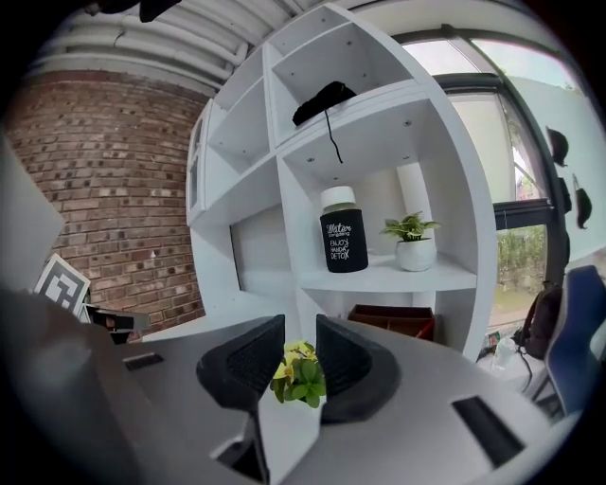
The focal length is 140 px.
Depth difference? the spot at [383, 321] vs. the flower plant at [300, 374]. 10 centimetres
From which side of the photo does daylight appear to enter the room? Daylight appears to enter through the windows on the right side.
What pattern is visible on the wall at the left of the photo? A reddish-brown brick pattern
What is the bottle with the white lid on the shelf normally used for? It is normally used for holding and carrying a drink.
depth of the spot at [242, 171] 63 centimetres
